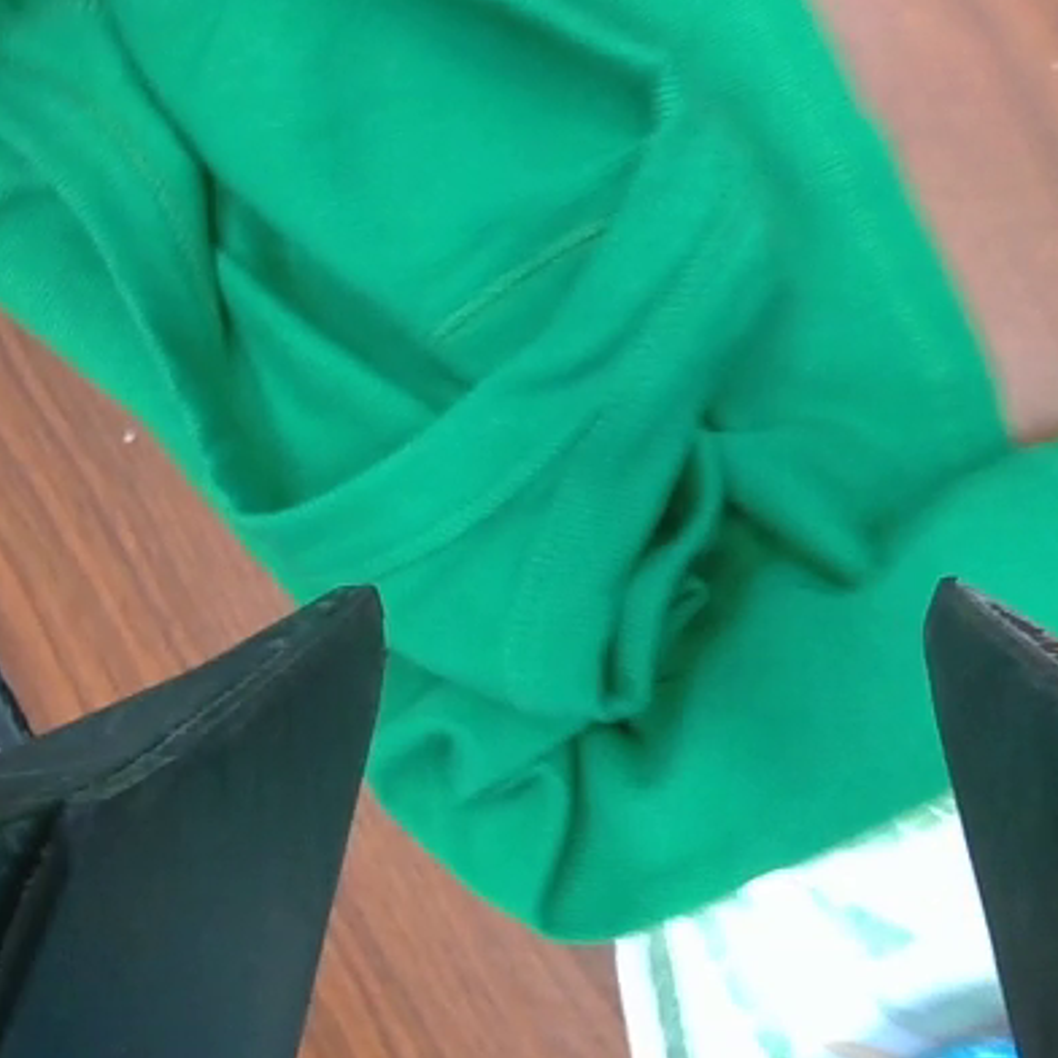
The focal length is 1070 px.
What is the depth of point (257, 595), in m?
0.293
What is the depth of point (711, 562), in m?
0.247
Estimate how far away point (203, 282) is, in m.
0.262
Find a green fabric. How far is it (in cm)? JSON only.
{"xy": [427, 155], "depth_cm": 24.2}
